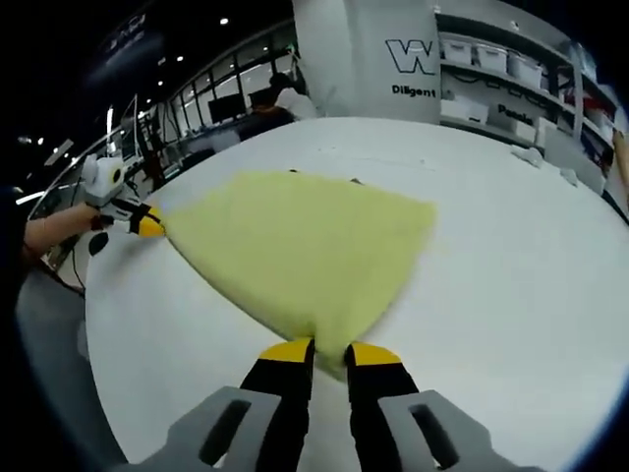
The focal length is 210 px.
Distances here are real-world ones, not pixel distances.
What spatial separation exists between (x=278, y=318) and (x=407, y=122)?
0.917m

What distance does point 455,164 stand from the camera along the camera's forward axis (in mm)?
341

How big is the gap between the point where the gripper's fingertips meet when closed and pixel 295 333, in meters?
0.034

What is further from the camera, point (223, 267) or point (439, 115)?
point (439, 115)

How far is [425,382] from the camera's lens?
0.099 m

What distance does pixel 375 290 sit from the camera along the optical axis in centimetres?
14.8

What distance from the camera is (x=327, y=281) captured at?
15.8 cm

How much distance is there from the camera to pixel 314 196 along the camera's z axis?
0.265 meters

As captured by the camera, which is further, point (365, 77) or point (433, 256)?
point (365, 77)

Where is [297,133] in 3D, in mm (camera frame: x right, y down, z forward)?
(-105, -415, 674)

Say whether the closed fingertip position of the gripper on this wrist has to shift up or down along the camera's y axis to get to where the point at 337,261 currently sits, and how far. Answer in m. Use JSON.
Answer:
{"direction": "up", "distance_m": 0.043}

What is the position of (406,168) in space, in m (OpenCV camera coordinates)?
(0.142, -0.138, 0.330)

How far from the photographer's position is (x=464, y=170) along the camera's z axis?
1.049 feet

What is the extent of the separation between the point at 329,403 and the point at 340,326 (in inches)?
2.03

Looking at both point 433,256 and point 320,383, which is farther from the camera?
point 433,256

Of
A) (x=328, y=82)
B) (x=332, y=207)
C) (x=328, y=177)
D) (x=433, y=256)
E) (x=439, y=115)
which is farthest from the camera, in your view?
(x=328, y=82)

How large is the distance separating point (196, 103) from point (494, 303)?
20.417 feet

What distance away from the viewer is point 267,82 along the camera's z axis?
2759mm

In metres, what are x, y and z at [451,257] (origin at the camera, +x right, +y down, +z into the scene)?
(0.119, 0.010, 0.171)

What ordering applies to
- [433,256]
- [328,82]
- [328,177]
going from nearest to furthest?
1. [433,256]
2. [328,177]
3. [328,82]

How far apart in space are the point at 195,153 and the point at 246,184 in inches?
99.46

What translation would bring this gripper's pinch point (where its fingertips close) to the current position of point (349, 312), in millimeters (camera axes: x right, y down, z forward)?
(5, -11, 8)

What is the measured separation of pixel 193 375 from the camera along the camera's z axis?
0.111m

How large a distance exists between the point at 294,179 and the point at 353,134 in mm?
370

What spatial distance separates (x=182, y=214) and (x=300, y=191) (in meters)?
0.207

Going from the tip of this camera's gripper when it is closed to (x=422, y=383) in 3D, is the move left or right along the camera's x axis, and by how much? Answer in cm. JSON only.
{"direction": "right", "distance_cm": 4.9}

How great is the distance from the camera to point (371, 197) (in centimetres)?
24.7
